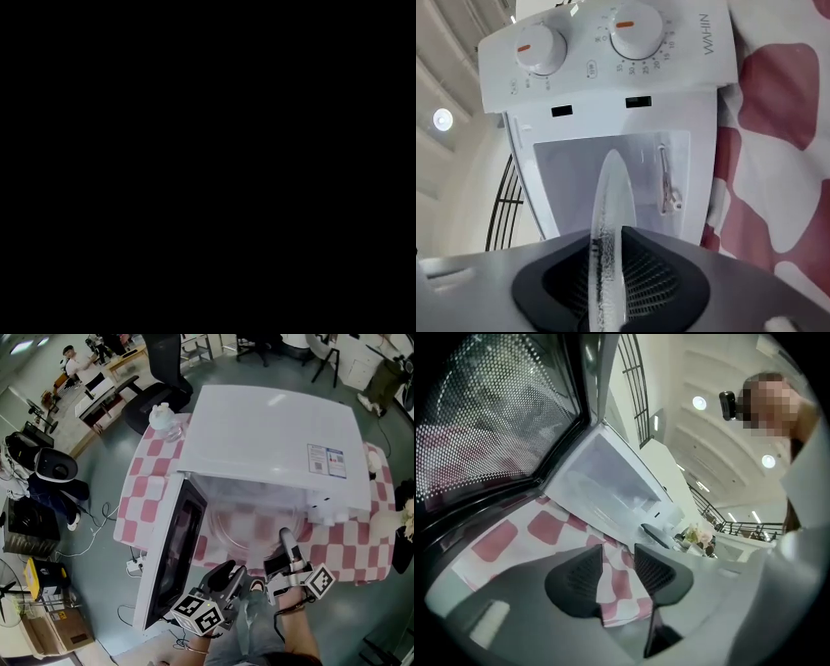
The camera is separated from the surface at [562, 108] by six inches.
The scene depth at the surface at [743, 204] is five inches.
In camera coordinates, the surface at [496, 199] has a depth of one hundred five inches.
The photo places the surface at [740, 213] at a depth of five inches.
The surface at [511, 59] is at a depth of four inches.
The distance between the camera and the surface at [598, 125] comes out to six inches.
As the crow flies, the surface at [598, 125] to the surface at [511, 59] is four inches.
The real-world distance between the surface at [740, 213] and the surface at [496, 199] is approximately one hundred fifty inches.
